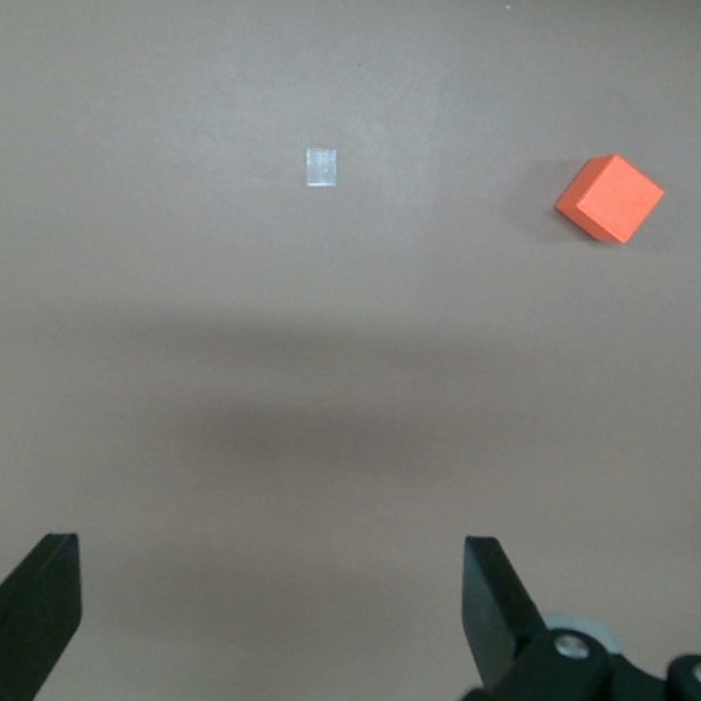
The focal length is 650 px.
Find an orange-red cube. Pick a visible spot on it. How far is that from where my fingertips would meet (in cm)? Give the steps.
Where the fingertips would meet: at (273, 551), depth ≈ 16.4 cm
Orange-red cube: at (609, 197), depth ≈ 49.2 cm
Ahead = object depth - fingertip depth = 49.2 - 16.4 = 32.8 cm
Right of the fingertips ≈ 23.4 cm
Down from the fingertips ≈ -14.4 cm
Distance = sqrt(ahead^2 + right^2 + down^2) = sqrt(32.8^2 + 23.4^2 + (-14.4)^2) = 42.8 cm
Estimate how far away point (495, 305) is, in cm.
54.9
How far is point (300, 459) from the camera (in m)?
0.57
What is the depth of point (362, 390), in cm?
56.2
